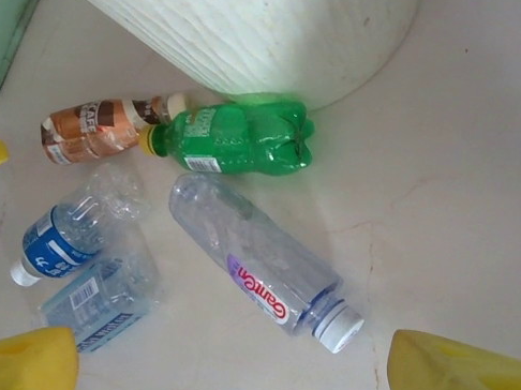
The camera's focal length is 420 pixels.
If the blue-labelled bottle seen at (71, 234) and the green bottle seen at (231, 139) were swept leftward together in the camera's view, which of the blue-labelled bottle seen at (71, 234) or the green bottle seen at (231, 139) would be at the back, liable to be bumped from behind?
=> the green bottle
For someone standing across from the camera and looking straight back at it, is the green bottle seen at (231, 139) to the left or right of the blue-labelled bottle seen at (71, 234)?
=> left
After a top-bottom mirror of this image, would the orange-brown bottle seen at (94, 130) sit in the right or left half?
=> left
